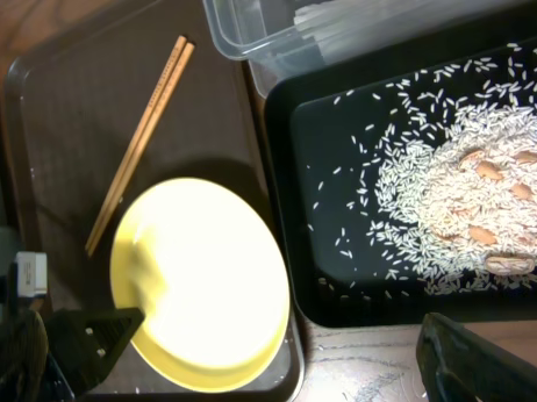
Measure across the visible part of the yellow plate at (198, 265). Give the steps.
True size ≈ 19.5 cm
Edge pixels: (158, 185), (243, 385)
Size in pixels = √((243 − 158)² + (385 − 185)²) = 217 px
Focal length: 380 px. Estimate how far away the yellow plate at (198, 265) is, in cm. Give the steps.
Distance = focal length × true size ÷ size in pixels = 380 × 19.5 ÷ 217 = 34.1 cm
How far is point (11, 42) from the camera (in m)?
0.467
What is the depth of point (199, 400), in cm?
35.8
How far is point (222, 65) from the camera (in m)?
0.346
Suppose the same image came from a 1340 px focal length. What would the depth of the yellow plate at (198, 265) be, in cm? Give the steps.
Distance = focal length × true size ÷ size in pixels = 1340 × 19.5 ÷ 217 = 120.4 cm
